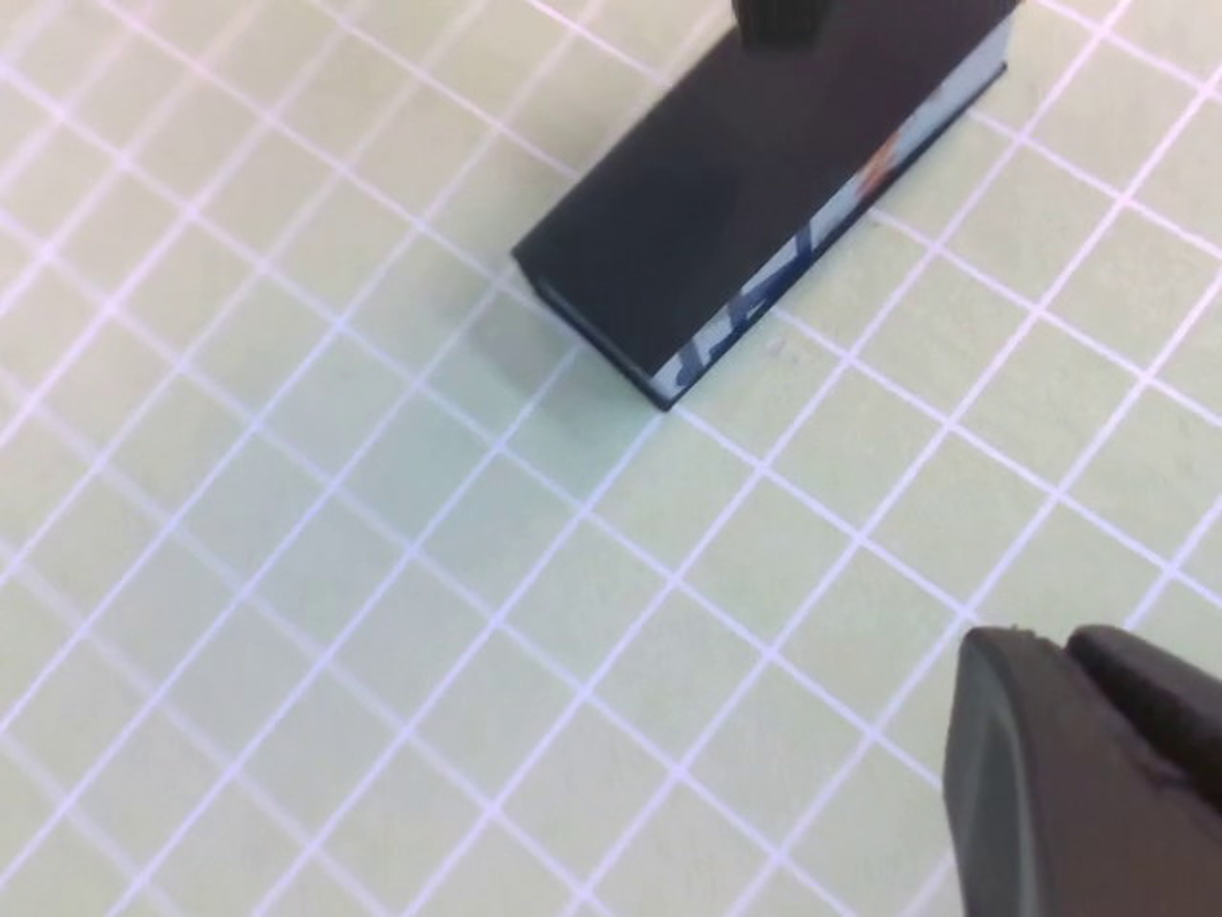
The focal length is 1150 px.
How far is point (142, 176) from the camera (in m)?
0.462
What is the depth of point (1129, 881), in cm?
7.0
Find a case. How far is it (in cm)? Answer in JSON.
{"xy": [764, 172], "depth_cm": 35.8}
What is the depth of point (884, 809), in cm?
34.7
